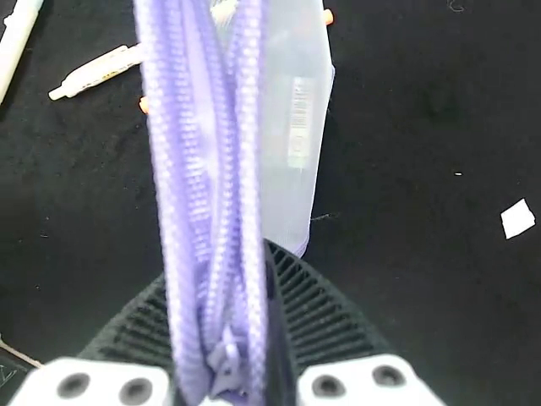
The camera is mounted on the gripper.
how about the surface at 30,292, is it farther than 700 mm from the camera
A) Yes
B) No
B

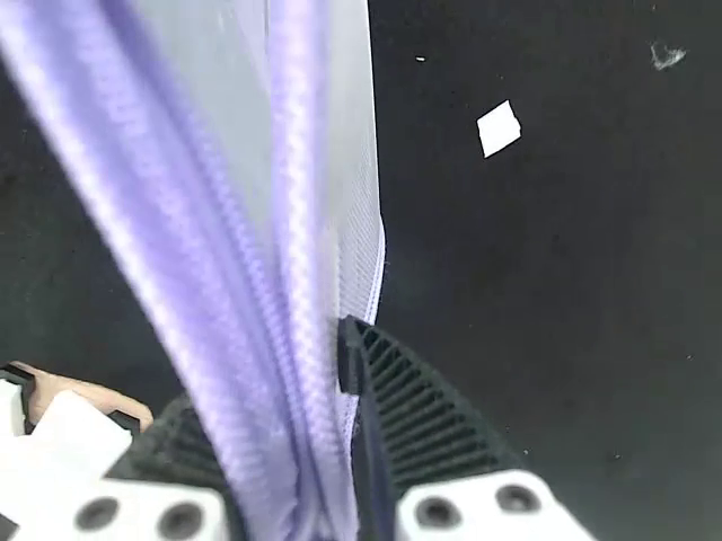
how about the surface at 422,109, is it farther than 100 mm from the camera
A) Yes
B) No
A

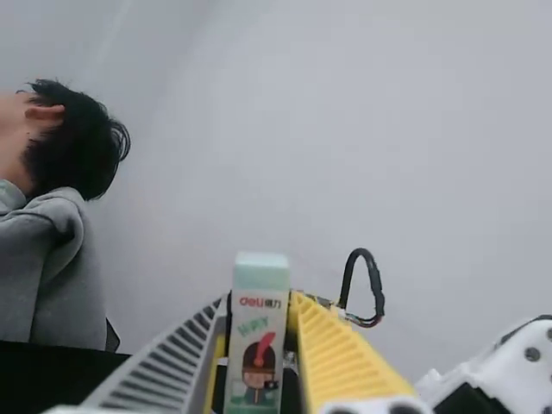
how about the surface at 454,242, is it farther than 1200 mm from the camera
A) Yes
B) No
B

